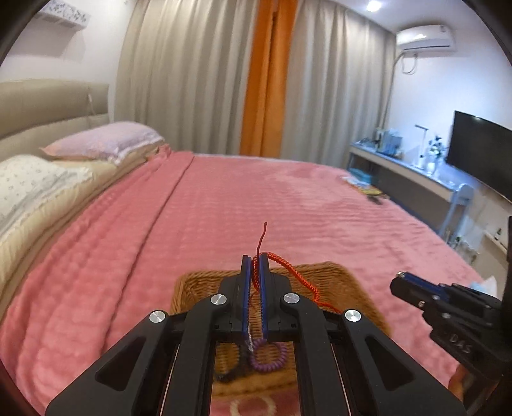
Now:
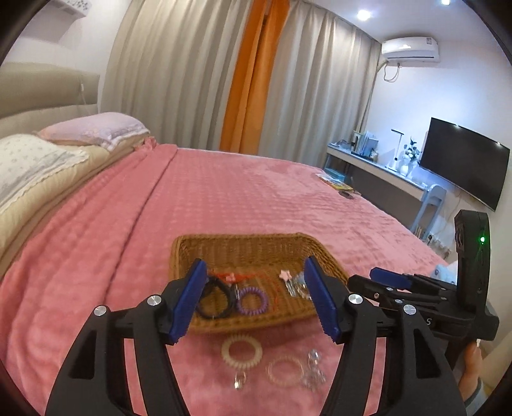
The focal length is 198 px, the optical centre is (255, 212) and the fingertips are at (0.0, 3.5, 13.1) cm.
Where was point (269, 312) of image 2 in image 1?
[287, 366]
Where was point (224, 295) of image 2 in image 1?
[235, 347]
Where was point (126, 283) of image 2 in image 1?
[127, 324]
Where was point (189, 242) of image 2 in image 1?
[195, 280]
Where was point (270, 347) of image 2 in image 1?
[287, 404]
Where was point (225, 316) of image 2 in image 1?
[236, 373]
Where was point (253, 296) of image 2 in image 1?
[270, 347]
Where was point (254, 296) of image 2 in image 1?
[272, 347]
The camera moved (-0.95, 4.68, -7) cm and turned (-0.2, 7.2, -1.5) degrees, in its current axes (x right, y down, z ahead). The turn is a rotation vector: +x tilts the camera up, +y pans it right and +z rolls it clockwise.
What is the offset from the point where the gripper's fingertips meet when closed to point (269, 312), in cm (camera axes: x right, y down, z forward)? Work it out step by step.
Match in image 1: (287, 366)
Lens distortion: too large to triangulate
Estimated depth ≈ 27.8 cm
Right of the camera ≈ 2.1 cm
Down from the camera ≈ 15.4 cm
Offset = (right, down, depth) - fingertips = (2.1, 15.4, 27.8) - (0.0, 3.5, 13.1) = (2.1, 11.9, 14.7) cm
Between the fingers? no
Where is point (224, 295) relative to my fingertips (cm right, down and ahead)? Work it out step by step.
Match in image 1: (235, 347)
Lens distortion: too large to triangulate
Estimated depth ≈ 28.9 cm
Right of the camera ≈ -4.9 cm
Down from the camera ≈ 13.0 cm
Offset = (right, down, depth) - fingertips = (-4.9, 13.0, 28.9) - (0.0, 3.5, 13.1) = (-4.9, 9.5, 15.8) cm
Between the fingers? no
